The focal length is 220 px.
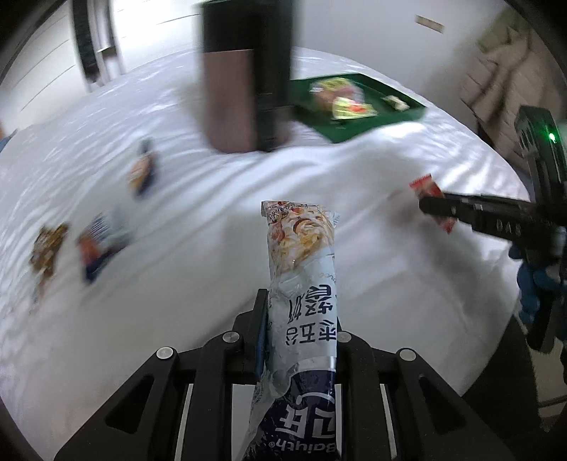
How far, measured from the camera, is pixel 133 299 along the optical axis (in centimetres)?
16.3

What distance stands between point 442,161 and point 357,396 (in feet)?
1.237

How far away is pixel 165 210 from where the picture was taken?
0.715ft

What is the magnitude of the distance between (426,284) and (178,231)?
0.828 feet

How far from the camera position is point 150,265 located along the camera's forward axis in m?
0.182

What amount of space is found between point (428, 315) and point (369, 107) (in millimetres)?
318

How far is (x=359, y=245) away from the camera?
0.655 ft

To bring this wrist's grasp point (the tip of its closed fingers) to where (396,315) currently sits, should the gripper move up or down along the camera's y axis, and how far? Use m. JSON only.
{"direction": "down", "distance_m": 0.030}

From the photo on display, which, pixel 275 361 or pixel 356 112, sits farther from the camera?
pixel 356 112

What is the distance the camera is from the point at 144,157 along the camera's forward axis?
0.235 m

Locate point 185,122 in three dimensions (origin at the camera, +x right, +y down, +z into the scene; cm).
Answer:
(-18.1, -21.4, 32.5)

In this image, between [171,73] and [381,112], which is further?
[171,73]

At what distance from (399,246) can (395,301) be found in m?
0.058

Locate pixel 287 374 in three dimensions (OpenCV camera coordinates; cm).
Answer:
(0.1, 4.6, 6.5)

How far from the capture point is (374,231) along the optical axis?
207 mm

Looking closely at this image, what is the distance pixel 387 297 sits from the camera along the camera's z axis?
17.4cm

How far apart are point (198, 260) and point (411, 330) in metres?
0.202

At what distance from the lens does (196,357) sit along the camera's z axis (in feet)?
0.225

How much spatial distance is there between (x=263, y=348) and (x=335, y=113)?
0.321 meters

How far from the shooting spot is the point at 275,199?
22.5cm

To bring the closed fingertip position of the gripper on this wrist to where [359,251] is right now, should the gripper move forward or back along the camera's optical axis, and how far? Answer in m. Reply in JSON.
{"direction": "forward", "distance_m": 0.067}

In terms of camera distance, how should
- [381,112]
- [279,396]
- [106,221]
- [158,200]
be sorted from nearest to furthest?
[279,396]
[106,221]
[158,200]
[381,112]

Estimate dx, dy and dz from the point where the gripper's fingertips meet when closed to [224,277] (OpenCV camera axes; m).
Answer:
(-0.052, -0.003, 0.050)

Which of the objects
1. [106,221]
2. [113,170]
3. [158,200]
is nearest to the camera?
[106,221]

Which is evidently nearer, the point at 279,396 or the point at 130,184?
the point at 279,396

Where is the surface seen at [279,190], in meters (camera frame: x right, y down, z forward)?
(-0.006, -0.053, 0.231)

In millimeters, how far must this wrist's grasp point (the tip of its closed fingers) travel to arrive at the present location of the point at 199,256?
101
